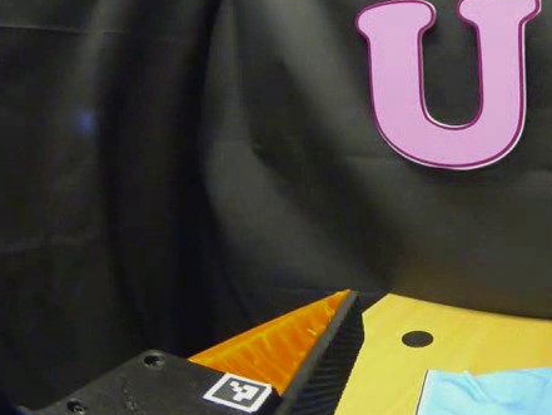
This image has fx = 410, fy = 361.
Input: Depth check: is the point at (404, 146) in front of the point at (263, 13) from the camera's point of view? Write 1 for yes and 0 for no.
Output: 1
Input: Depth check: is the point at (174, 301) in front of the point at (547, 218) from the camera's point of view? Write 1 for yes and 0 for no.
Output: 0
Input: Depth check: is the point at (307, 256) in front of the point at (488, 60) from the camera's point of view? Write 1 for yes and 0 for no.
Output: 0
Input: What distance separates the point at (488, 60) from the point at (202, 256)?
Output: 80.4 cm
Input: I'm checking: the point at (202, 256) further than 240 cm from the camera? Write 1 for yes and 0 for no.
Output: 0
